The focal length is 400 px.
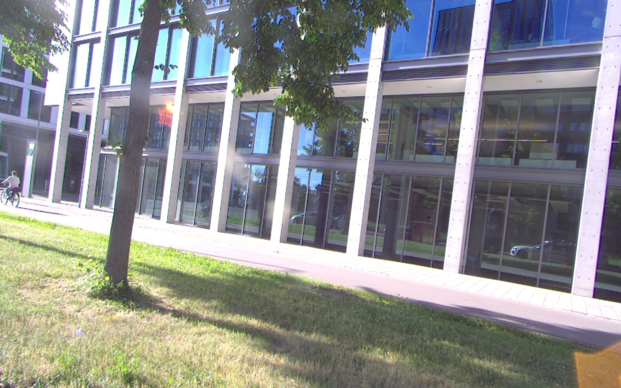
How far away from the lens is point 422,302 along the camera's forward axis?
8.21 m

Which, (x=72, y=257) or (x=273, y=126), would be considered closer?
(x=72, y=257)

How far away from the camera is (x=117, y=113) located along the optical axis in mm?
30478

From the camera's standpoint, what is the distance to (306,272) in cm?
1051

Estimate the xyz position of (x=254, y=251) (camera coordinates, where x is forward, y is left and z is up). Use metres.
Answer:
(13.72, 1.91, -1.89)

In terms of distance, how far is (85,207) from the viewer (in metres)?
25.8

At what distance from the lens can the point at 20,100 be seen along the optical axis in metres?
43.5

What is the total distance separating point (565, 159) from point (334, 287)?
10025mm

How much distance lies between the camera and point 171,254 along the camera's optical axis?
10922mm

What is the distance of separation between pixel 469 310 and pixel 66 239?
32.1 ft

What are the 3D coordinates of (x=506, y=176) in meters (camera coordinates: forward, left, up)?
(14.34, -7.04, 0.61)

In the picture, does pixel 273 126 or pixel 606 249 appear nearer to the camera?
pixel 606 249

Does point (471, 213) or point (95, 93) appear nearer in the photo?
point (471, 213)

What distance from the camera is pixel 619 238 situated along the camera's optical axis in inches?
491

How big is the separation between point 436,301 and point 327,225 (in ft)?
33.4

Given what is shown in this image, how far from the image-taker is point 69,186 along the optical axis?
50875 millimetres

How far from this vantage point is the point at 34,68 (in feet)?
40.0

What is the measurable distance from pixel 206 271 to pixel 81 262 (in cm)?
226

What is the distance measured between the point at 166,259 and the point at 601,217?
11.8 m

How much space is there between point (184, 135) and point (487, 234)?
51.7 ft

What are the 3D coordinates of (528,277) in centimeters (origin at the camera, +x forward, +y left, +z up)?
(1525, -846, -312)

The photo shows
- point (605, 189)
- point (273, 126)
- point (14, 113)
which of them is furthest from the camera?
point (14, 113)

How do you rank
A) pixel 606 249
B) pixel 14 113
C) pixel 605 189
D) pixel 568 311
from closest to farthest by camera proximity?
pixel 568 311, pixel 605 189, pixel 606 249, pixel 14 113
